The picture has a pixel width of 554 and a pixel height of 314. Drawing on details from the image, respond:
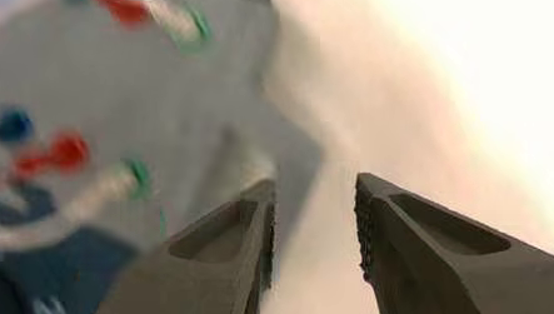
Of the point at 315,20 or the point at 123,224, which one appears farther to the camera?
the point at 315,20

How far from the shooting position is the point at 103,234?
197 millimetres

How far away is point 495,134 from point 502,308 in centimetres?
22.0

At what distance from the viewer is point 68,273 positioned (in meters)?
0.199

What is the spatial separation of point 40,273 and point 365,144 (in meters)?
0.162

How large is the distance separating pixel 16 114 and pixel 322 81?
14.6 cm

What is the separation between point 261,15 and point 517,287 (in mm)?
139

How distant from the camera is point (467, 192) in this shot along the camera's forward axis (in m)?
0.278

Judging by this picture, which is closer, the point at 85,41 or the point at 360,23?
the point at 85,41

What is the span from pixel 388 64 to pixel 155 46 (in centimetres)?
13.2

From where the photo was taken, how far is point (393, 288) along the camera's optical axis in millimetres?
118

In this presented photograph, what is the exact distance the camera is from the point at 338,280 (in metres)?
0.283

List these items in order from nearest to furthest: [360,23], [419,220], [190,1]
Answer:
[419,220]
[190,1]
[360,23]

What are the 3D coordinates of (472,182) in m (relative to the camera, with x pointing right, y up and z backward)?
(0.102, -0.013, -0.278)

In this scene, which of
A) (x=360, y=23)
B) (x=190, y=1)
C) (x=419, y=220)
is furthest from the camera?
(x=360, y=23)

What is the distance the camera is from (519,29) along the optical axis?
26.9 cm

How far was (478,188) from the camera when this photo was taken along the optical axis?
0.912 ft

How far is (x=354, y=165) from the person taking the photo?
10.98 inches

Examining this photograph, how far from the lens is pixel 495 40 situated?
0.270 m

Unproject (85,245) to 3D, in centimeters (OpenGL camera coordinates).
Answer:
(-6.9, -3.2, -19.8)

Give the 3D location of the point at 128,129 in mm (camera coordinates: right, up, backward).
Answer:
(-54, 10, -193)

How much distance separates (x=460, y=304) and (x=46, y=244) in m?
0.164
